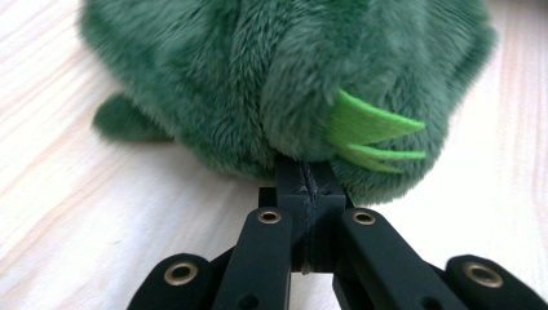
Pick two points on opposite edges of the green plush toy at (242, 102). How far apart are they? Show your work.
True size ~ 14.0 cm
Edge pixels: (106, 102), (458, 102)
Size in pixels = 458 - 106 = 352 px
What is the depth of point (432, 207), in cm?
12.5
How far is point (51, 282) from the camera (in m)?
0.096
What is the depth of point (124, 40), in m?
0.091
